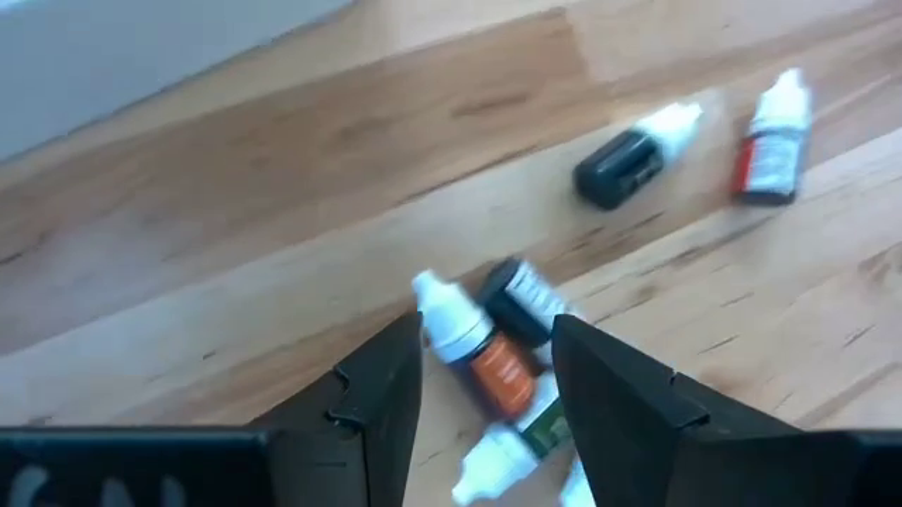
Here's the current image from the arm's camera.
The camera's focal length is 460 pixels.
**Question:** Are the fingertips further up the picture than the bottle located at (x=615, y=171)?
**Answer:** No.

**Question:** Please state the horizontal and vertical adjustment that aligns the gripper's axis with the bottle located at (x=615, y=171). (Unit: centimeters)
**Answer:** Shift 4.1 centimeters to the right and 3.1 centimeters up.

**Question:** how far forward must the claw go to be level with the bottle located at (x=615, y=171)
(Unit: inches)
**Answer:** Something like 2.0 inches.

